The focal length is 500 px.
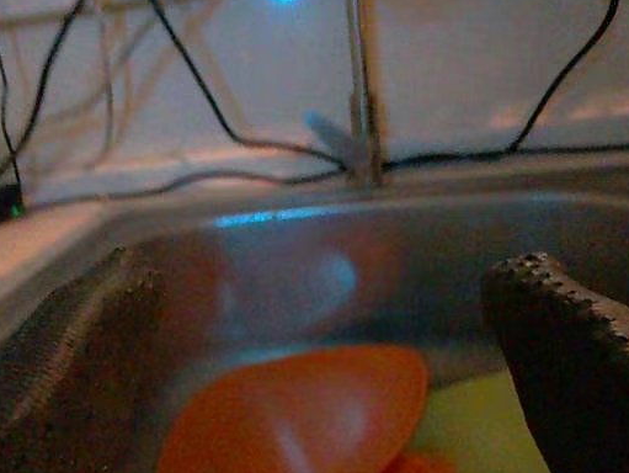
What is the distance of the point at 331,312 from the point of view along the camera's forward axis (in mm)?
483

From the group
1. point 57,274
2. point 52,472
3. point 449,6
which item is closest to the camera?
point 52,472

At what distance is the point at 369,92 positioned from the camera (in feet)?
1.517

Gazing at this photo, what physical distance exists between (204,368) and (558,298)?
436mm

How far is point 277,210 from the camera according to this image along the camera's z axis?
46.9 cm

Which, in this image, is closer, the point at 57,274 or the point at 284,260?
the point at 57,274

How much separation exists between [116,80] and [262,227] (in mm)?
225

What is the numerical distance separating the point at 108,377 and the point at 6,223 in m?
0.538

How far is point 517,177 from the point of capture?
45.9 cm

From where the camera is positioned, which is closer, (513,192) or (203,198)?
(513,192)

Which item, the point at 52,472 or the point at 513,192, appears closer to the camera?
the point at 52,472

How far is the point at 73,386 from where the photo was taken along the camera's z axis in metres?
0.062

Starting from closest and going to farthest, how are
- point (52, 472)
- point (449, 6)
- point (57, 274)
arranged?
point (52, 472)
point (57, 274)
point (449, 6)

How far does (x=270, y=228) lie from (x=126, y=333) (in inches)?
15.25

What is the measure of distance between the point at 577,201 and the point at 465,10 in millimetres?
204

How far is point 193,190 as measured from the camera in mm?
542

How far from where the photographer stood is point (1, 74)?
50.0cm

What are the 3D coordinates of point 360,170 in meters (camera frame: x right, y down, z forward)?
(0.044, -0.064, 0.477)

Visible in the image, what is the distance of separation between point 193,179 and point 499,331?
487 mm

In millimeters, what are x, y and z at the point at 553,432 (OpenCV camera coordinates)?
(38, 32, 80)

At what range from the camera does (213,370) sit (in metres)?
0.476

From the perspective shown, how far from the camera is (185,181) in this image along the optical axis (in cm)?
54.6

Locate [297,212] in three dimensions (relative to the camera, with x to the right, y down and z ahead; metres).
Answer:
(-0.016, -0.023, 0.462)
